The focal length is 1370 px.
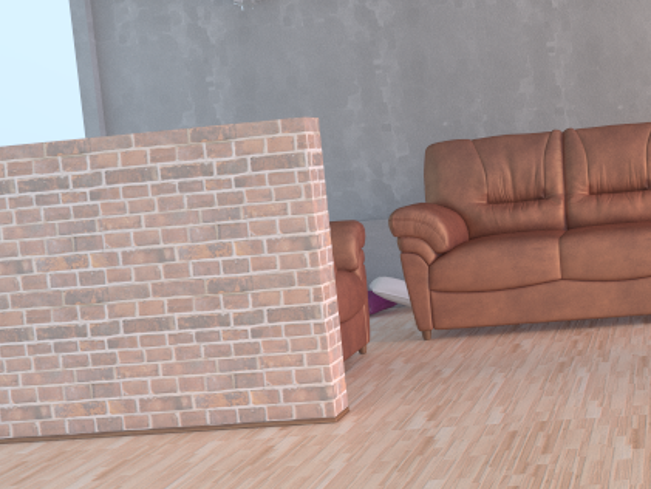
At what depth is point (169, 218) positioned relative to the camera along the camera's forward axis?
485 cm

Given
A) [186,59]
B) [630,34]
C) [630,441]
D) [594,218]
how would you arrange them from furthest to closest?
[186,59] > [630,34] > [594,218] > [630,441]

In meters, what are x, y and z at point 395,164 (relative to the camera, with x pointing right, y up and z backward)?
(0.43, 0.48, -8.36)

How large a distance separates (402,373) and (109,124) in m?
3.73

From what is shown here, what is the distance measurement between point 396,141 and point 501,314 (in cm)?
211

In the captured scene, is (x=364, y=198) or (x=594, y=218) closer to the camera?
(x=594, y=218)

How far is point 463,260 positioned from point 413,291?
0.95ft

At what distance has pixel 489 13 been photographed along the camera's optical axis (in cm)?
815

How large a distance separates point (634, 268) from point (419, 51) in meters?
2.47

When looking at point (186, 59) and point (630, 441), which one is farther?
point (186, 59)

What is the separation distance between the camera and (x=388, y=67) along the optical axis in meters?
8.32

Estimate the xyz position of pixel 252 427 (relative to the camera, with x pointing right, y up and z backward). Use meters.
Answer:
(-0.25, -0.64, -4.84)

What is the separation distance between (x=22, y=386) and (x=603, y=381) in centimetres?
211

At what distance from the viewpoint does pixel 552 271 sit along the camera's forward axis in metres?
6.44

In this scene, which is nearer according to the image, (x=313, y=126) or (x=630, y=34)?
(x=313, y=126)

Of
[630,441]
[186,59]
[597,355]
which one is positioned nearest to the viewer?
[630,441]

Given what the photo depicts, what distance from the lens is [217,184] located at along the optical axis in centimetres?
480

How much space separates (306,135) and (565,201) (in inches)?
111

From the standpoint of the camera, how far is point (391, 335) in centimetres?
698

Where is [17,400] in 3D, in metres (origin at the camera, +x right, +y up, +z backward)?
(-1.10, -0.56, -5.04)

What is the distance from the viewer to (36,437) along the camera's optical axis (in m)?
5.04

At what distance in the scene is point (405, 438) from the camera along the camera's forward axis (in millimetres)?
4363

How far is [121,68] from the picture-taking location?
28.6 feet
